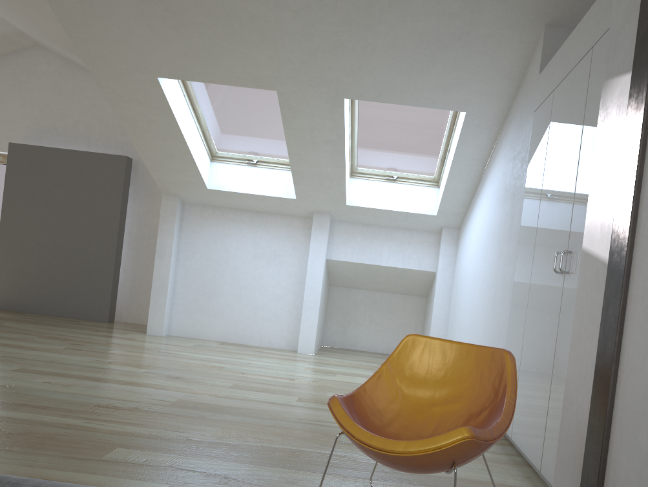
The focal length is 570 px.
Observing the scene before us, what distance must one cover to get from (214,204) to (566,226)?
199 inches

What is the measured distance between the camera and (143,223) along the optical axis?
8.23 m

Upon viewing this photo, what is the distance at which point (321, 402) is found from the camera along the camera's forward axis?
4223mm

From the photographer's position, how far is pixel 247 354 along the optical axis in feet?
20.6

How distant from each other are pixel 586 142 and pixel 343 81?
2.51m

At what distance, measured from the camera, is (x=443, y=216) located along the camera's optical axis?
663 cm

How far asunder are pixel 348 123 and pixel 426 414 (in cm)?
389

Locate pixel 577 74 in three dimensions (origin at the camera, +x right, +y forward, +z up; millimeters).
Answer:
(1369, 3088, 908)

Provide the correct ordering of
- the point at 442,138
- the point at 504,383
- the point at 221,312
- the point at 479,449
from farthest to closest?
1. the point at 221,312
2. the point at 442,138
3. the point at 504,383
4. the point at 479,449

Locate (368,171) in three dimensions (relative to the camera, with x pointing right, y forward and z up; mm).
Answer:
(519, 6703, 824)

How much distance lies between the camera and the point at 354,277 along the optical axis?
24.6 ft

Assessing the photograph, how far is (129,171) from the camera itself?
811 cm

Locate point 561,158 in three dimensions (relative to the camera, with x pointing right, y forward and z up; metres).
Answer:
(1.33, 3.17, 0.48)

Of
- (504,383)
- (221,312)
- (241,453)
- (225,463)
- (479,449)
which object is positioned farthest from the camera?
(221,312)

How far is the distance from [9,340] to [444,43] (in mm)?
4681

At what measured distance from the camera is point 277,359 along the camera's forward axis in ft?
20.3

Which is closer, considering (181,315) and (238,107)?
(238,107)

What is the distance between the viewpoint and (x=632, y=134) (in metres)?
1.84

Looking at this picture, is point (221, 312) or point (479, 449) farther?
point (221, 312)

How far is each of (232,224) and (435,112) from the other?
293 cm

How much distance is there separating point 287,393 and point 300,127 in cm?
251

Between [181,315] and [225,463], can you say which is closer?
[225,463]

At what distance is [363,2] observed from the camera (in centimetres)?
413
